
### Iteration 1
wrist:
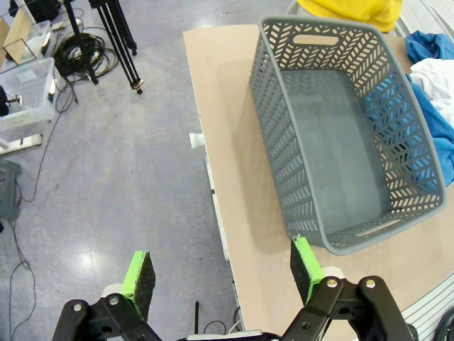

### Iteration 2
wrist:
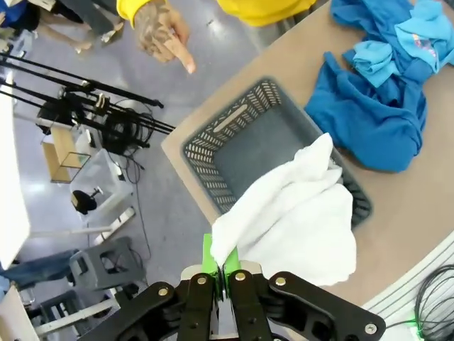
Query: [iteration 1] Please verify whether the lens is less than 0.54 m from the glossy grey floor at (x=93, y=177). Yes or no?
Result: No

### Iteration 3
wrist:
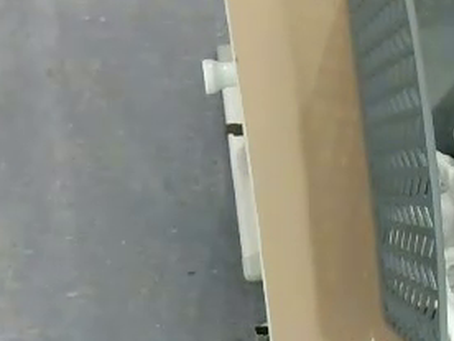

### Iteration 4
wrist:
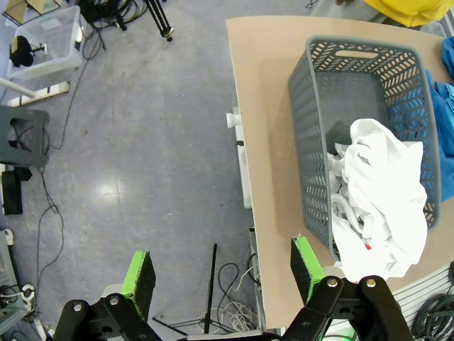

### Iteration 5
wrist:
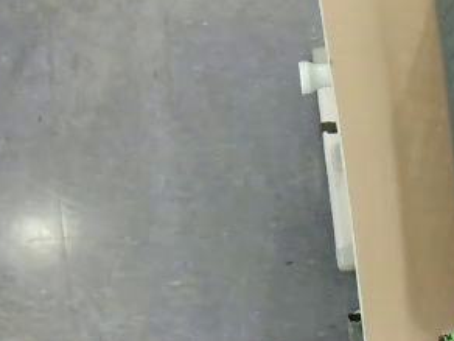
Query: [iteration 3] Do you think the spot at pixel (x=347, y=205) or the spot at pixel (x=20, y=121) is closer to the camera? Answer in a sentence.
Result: The spot at pixel (x=347, y=205) is in front.
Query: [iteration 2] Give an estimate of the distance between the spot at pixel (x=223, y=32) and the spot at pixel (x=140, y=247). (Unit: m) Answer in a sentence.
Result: My estimate is 1.623 m.

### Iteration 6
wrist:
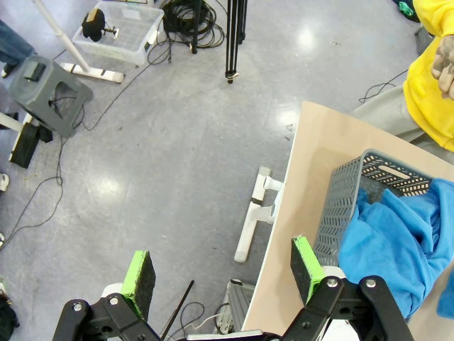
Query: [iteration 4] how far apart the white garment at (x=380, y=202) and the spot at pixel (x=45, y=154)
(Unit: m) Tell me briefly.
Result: Roughly 1.617 m in a straight line.
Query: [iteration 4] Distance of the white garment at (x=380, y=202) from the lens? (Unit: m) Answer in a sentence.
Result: I'd say 0.283 m.
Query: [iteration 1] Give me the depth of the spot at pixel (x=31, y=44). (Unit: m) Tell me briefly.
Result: Roughly 1.248 m.
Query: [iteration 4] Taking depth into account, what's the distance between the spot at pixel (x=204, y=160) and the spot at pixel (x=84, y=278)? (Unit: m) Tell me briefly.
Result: Straight line: 1.012 m.
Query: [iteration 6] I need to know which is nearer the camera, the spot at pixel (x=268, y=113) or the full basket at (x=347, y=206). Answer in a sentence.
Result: The full basket at (x=347, y=206) is closer to the camera.
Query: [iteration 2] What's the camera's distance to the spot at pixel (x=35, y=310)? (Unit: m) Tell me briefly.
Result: 1.610 m.
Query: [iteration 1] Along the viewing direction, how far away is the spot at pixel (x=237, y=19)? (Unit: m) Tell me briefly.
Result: 1.552 m, roughly.
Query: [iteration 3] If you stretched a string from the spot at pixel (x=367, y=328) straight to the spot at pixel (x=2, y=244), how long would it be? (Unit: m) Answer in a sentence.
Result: It's about 1.035 m.
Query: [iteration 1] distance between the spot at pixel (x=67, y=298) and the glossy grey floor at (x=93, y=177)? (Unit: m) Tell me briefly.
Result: Roughly 0.664 m in a straight line.
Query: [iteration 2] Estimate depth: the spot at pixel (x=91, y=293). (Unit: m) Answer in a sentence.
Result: I'd say 1.925 m.
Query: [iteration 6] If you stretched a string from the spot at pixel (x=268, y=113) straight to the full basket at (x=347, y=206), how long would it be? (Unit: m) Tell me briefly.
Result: About 1.126 m.
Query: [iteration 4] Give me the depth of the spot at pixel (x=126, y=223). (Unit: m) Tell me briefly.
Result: Around 1.295 m.
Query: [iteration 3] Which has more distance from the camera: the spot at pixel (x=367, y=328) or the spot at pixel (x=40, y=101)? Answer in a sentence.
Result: That's the spot at pixel (x=40, y=101).
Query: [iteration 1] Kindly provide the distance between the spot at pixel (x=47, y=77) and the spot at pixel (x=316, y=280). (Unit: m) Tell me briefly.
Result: Looks like 1.607 m.
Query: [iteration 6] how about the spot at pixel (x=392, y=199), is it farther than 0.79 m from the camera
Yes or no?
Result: No
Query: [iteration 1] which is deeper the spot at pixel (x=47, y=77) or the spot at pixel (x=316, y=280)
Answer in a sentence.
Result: That's the spot at pixel (x=47, y=77).
